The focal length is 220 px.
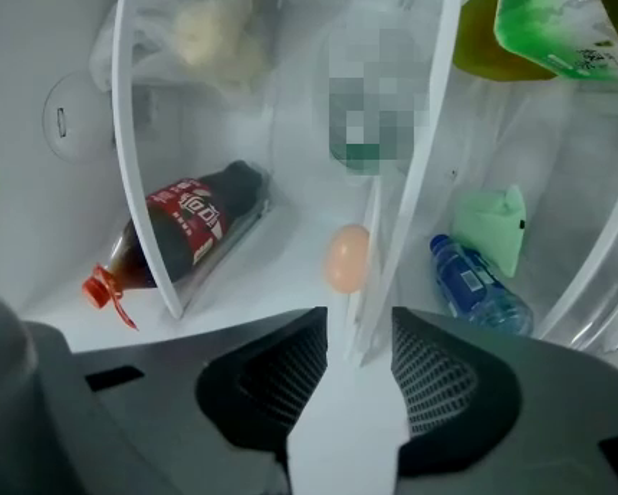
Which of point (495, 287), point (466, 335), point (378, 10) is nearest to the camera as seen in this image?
point (466, 335)

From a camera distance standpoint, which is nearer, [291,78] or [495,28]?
[495,28]

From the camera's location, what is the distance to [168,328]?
22.9 centimetres

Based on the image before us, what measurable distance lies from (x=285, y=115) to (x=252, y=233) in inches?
8.37

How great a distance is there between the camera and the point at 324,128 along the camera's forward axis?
33.6 cm

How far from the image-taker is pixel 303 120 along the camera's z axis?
337 millimetres

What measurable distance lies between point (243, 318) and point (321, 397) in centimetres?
11.8

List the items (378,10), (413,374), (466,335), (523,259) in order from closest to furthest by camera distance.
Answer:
(466,335) → (413,374) → (378,10) → (523,259)

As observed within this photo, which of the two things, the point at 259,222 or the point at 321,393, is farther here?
the point at 259,222

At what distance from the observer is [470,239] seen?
0.24 meters

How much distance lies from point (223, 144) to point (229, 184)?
0.427ft

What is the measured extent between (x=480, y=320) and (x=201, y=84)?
535 mm

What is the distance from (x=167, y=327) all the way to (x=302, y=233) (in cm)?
24.5

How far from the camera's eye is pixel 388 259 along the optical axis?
11.5 centimetres

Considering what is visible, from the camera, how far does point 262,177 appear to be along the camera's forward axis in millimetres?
409

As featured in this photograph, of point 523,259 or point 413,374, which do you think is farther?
point 523,259

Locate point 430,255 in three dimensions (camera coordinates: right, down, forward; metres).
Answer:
(0.206, 0.019, 0.337)

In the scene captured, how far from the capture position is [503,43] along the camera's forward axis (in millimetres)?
82

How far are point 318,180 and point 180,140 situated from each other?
0.957ft

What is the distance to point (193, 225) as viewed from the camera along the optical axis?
0.25 m

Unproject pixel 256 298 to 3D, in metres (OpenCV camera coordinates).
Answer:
(-0.065, 0.063, 0.274)

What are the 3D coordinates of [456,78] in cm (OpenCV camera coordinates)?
(22.1, -26.1, 22.3)

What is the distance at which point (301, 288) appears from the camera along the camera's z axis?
29.0cm
